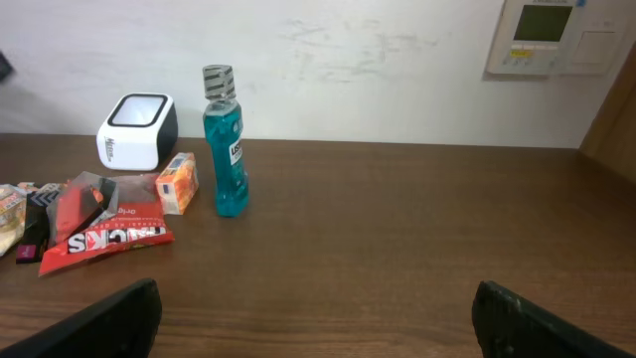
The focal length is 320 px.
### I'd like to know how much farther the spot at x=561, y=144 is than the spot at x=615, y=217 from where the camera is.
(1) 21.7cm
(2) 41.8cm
(1)

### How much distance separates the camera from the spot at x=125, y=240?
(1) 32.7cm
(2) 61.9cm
(1)

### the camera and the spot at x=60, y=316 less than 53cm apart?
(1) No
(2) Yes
(2)

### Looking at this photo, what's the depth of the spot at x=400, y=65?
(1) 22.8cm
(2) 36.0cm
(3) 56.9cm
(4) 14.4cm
(3)

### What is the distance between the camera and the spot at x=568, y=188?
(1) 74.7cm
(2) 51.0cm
(2)

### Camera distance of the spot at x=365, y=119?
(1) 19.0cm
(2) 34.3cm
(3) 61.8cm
(3)

